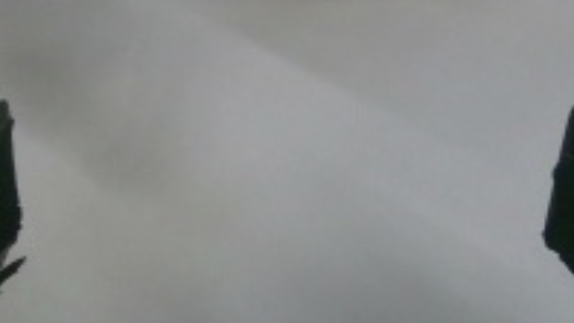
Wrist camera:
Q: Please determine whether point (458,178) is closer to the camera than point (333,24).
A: yes
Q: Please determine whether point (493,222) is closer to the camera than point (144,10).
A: yes
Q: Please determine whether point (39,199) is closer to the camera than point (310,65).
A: yes
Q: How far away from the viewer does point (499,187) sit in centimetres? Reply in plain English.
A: Seen from the camera, point (499,187) lies at a depth of 21.9 centimeters.
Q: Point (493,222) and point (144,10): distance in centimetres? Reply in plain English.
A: The distance from point (493,222) to point (144,10) is 15.9 centimeters.
